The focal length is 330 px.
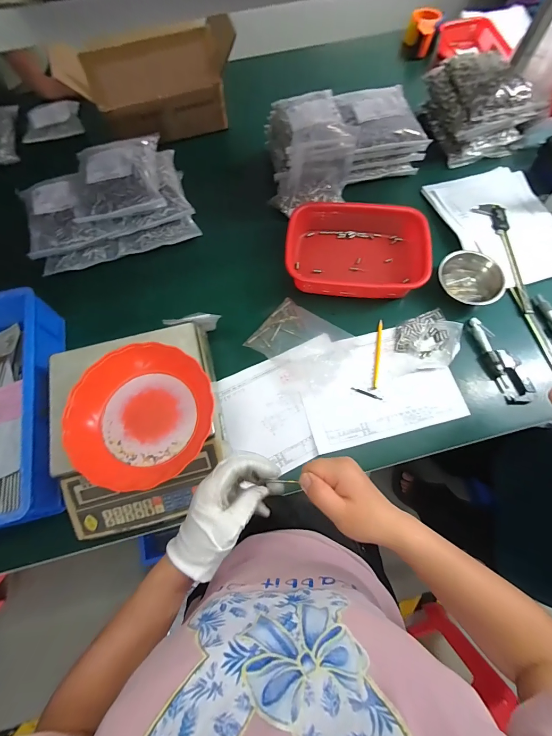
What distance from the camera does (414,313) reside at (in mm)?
726

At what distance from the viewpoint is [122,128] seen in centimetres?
73.9

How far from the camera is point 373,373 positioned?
639mm

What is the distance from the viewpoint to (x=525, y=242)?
28.59 inches

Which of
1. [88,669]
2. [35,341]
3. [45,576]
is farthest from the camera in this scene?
[45,576]

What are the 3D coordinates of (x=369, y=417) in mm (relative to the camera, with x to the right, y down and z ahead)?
(175, 92, 614)

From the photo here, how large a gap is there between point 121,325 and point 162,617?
646 mm

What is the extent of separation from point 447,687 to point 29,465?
1.815ft

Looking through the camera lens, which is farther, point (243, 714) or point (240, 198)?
point (240, 198)

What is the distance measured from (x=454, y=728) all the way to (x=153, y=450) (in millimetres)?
424

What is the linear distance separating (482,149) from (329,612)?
0.964 meters

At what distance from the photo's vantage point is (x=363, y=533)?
303mm

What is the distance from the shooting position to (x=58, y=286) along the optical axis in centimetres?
72.2

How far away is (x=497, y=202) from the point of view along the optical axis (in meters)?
0.747

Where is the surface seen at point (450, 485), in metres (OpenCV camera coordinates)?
(0.590, 0.398, 1.111)

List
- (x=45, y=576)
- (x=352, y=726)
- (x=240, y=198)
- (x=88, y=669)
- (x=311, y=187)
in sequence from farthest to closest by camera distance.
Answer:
(x=45, y=576) → (x=240, y=198) → (x=311, y=187) → (x=88, y=669) → (x=352, y=726)

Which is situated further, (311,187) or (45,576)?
(45,576)

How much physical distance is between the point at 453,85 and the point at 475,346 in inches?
23.65

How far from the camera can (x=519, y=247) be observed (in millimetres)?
725

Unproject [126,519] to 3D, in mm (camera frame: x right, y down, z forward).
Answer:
(-233, 236, 513)

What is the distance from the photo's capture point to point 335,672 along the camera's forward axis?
0.687ft

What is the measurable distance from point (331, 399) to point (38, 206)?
69.2 centimetres
